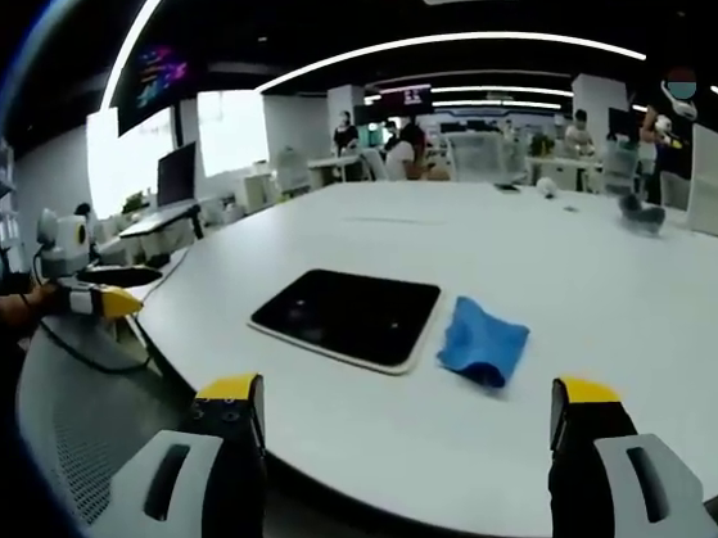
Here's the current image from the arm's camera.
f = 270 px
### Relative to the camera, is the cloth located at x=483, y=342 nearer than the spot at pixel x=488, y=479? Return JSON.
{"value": false}

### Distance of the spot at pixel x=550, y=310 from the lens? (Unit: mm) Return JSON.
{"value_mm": 278}

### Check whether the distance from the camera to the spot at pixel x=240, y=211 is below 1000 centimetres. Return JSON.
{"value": true}

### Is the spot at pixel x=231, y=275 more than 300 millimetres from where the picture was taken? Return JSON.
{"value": true}

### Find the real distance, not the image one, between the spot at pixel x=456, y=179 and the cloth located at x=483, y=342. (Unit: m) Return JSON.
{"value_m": 1.959}

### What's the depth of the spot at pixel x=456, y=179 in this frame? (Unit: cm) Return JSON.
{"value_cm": 191.5}

